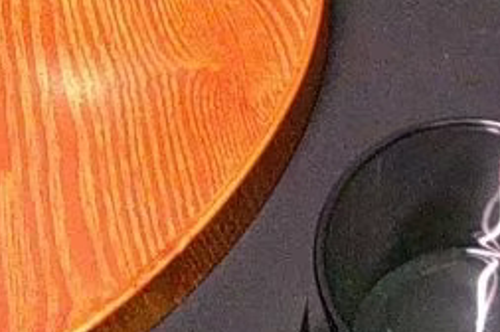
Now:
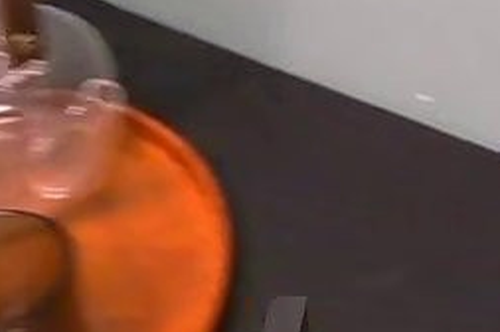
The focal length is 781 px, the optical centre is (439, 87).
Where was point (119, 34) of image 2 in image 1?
out of view
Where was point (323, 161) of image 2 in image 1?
out of view
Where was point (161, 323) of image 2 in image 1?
[243, 75]
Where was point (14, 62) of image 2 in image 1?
out of view
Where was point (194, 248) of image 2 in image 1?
out of view
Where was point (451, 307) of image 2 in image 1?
out of view
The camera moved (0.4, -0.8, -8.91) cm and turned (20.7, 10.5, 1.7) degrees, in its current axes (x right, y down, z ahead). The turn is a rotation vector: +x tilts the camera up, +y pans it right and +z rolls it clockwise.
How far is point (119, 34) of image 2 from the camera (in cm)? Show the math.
In image 1: out of view, so can't triangulate
Estimated depth: about 57.4 cm
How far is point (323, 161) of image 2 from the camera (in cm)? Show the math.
In image 1: out of view, so can't triangulate
Estimated depth: about 44.8 cm
